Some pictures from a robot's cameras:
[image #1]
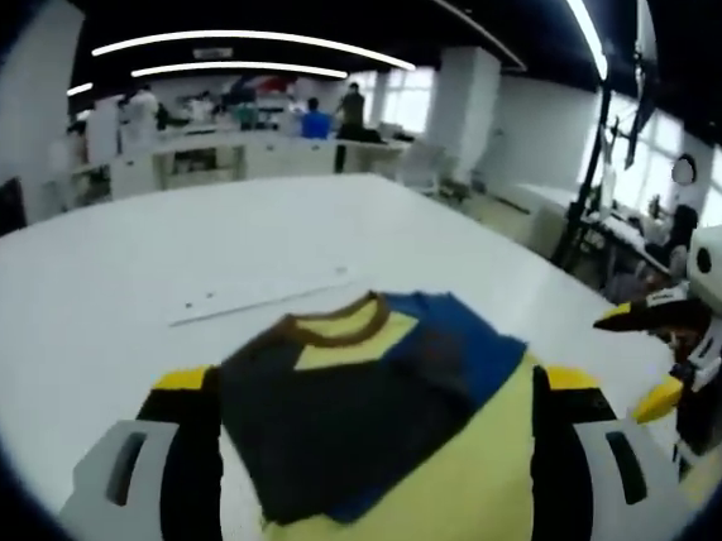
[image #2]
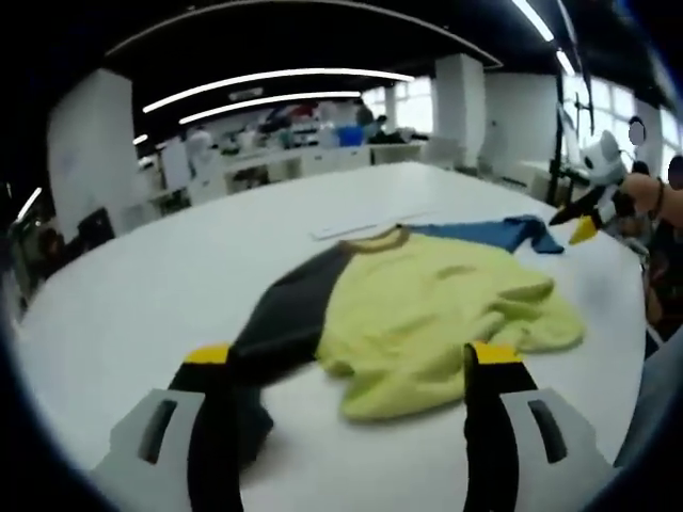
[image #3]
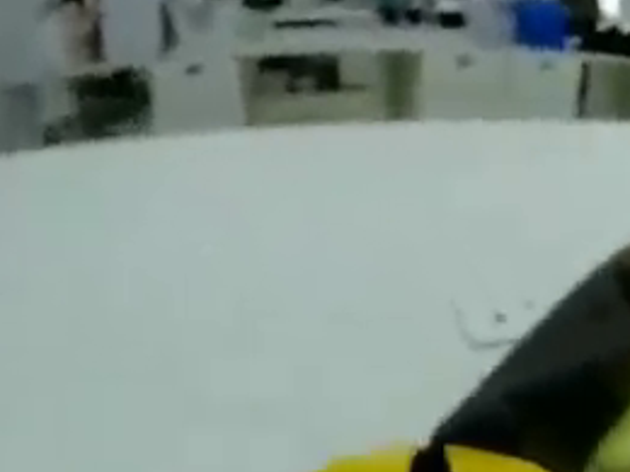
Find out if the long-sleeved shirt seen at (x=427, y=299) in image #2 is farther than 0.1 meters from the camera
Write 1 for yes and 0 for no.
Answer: 1
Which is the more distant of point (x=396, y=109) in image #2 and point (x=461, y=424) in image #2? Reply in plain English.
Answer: It would be point (x=396, y=109) in image #2.
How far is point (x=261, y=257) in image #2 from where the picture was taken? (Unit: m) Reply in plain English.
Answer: Around 0.38 meters.
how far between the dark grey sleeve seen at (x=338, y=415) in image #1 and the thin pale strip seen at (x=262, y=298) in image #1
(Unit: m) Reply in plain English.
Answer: Best guess: 0.18 meters.
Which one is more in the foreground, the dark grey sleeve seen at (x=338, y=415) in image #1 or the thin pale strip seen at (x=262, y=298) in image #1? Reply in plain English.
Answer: That's the dark grey sleeve.
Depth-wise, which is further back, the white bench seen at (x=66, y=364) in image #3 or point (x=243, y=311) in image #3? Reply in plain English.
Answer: Point (x=243, y=311) in image #3, I'd say.
